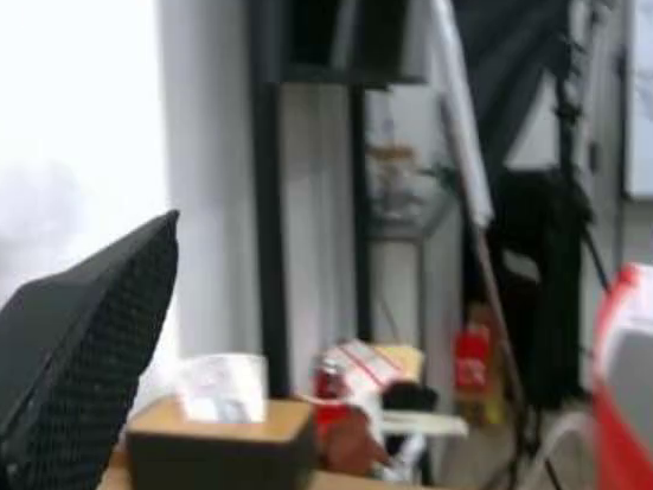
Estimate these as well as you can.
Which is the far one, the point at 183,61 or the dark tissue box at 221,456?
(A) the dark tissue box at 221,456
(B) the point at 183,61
B
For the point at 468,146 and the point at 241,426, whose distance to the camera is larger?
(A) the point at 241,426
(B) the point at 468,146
B
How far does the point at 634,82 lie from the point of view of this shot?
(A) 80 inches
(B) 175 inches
A
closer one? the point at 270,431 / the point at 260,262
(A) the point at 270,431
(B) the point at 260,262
A
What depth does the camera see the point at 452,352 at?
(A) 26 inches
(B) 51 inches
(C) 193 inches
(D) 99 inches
D
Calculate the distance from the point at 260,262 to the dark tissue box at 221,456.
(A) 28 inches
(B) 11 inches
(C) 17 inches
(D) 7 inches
B
